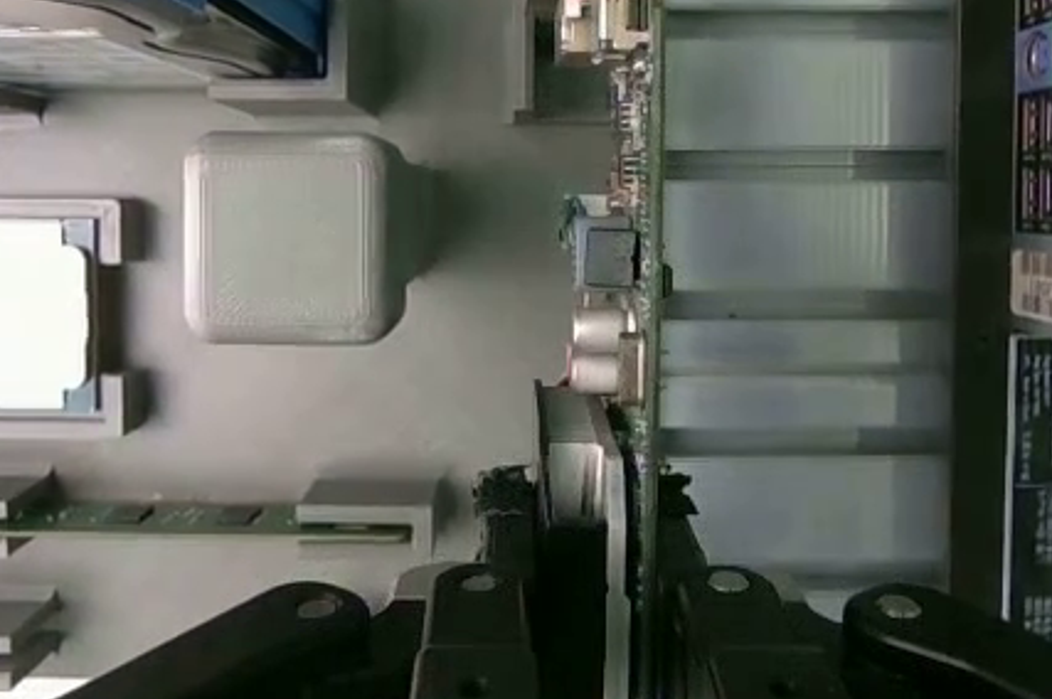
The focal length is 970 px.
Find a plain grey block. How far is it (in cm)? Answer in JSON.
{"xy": [291, 237], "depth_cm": 13.0}
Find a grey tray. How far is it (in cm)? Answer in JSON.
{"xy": [461, 370], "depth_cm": 27.3}
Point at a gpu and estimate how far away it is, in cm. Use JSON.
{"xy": [619, 343], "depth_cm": 14.4}
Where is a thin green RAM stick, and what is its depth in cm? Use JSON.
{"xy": [151, 518], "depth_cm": 25.8}
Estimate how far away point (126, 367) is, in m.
0.271
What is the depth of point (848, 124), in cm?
27.2
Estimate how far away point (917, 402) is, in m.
0.276
